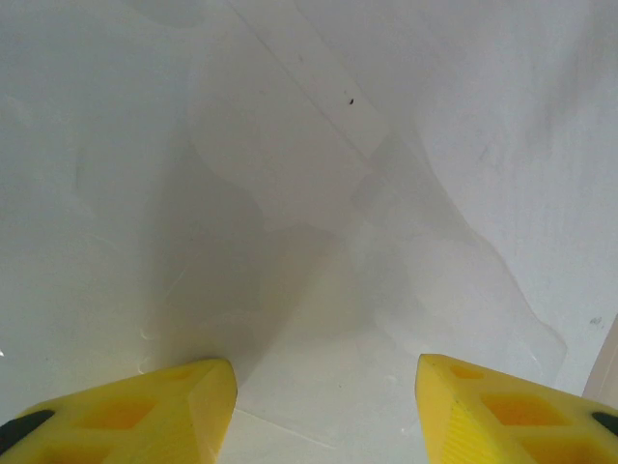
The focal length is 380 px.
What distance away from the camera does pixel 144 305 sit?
79 mm

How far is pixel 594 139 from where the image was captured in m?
0.121

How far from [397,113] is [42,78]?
70 millimetres

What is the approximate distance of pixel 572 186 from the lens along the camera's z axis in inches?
4.85

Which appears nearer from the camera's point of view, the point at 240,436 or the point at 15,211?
the point at 15,211

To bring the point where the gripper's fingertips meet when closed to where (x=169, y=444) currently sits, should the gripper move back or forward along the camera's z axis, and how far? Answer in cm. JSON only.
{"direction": "back", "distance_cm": 3.0}

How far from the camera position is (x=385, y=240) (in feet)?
0.324

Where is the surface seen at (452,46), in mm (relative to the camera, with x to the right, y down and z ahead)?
(33, -44, 90)

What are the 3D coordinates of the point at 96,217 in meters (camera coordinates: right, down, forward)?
(-0.041, -0.003, 0.070)

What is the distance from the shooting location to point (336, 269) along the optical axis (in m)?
0.095

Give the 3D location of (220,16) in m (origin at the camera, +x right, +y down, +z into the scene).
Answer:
(-0.017, -0.039, 0.069)

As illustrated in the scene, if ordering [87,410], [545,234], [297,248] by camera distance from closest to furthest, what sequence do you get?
[87,410]
[297,248]
[545,234]

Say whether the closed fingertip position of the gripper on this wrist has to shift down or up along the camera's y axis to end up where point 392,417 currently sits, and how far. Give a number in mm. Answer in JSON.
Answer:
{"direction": "down", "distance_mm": 24}

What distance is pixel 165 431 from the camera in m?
0.061

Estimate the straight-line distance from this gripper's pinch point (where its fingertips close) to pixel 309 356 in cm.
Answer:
0.8

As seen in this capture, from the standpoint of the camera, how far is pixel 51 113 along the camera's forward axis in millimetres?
63

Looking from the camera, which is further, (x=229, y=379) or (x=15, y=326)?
(x=229, y=379)

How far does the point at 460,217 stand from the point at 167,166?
0.257ft

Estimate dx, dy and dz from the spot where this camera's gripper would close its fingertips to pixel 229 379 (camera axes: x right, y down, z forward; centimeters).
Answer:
(-2.2, 0.1, 0.1)

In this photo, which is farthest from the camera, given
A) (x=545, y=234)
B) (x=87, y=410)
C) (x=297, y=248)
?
(x=545, y=234)

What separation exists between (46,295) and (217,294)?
32 millimetres

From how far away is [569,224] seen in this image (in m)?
0.129

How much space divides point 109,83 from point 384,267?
0.074 meters

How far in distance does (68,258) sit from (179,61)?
0.137ft

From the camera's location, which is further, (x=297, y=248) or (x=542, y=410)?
(x=297, y=248)

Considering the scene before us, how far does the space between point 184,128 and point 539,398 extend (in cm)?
8.2

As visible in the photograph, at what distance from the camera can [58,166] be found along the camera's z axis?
6.5cm
